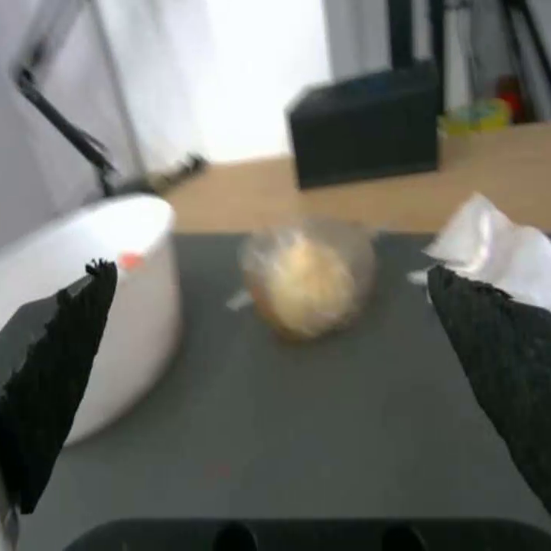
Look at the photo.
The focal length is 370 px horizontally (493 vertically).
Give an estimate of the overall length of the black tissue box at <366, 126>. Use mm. About 194 mm
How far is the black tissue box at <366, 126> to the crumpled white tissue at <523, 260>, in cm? About 27.7 cm
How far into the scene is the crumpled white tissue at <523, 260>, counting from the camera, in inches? About 10.9 in
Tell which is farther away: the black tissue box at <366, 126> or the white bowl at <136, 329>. The black tissue box
